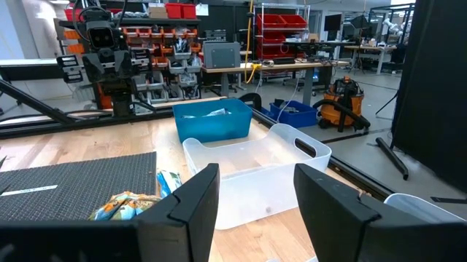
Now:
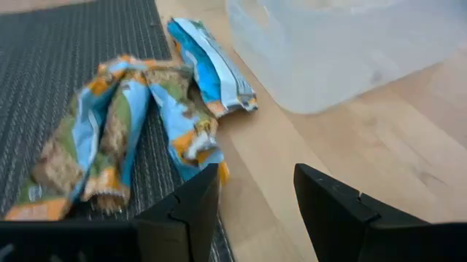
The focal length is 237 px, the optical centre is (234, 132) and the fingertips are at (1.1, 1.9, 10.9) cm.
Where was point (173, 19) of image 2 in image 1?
[161, 171]
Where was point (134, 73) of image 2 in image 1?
[130, 201]
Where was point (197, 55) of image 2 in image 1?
[167, 193]
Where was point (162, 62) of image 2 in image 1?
[147, 196]
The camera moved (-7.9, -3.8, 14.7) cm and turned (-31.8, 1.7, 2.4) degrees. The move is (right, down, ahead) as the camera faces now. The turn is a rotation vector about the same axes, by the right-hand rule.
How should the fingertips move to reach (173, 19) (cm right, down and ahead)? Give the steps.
Same point in image 1: (161, 171)
Lens distortion: small
Without the rotation = (161, 171) rotated by (31.8, -1.7, -2.4) degrees = (147, 37)
Shift in x = 147 - 173 = -26 px
Pixels from centre = 147 - 234 = -87 px
Depth = (focal length · move right - pixels from centre · move ahead) / shift = (237 · (-7.9) - (-87) · 14.7) / (-26) = (-1872.3 - (-1278.9)) / (-26) = -593.4 / (-26) = 22.8 cm
Right of the camera = (x - centre x) · depth / focal length = (173 - 234) · 22.8 / 237 = -5.9 cm
Down from the camera = (y - centre y) · depth / focal length = (19 - 132) · 22.8 / 237 = -10.9 cm
From the fingertips = (right, down, depth) - fingertips = (-5.9, -10.9, 22.8) - (1.1, 1.9, 10.9) = (-7.0, -12.8, 11.9) cm
Would closing now pinch that exact spot? no
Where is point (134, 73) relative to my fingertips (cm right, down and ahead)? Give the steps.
Same point in image 1: (130, 201)
Lens distortion: small
Without the rotation = (130, 201) rotated by (31.8, -1.7, -2.4) degrees = (122, 71)
Shift in x = 122 - 134 = -12 px
Pixels from centre = 122 - 234 = -112 px
Depth = (focal length · move right - pixels from centre · move ahead) / shift = (237 · (-7.9) - (-112) · 14.7) / (-12) = (-1872.3 - (-1646.4)) / (-12) = -225.9 / (-12) = 18.8 cm
Right of the camera = (x - centre x) · depth / focal length = (134 - 234) · 18.8 / 237 = -7.9 cm
Down from the camera = (y - centre y) · depth / focal length = (73 - 132) · 18.8 / 237 = -4.7 cm
From the fingertips = (right, down, depth) - fingertips = (-7.9, -4.7, 18.8) - (1.1, 1.9, 10.9) = (-9.0, -6.6, 7.9) cm
Would closing now pinch that exact spot? no
